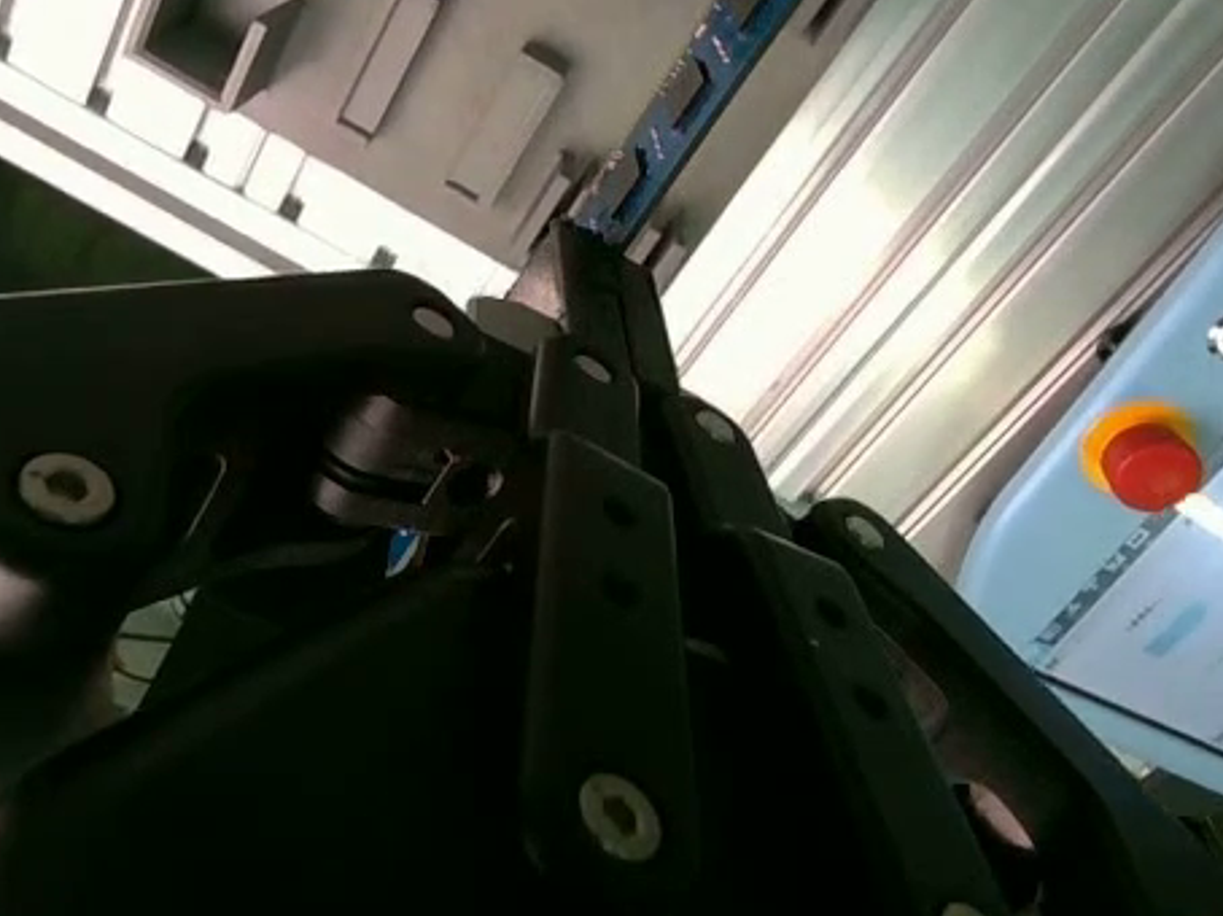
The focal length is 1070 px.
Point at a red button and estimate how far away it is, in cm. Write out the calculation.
Location: (1154, 467)
Edges: (1132, 427), (1170, 504)
Size in the image = √((1170 - 1132)² + (504 - 427)²) = 86 px
True size ≈ 2.9 cm
Distance = focal length · true size / size in the image = 1070 · 2.9 / 86 = 36.1 cm
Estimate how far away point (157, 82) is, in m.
0.384
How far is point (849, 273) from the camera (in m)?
0.390
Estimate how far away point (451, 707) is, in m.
0.074
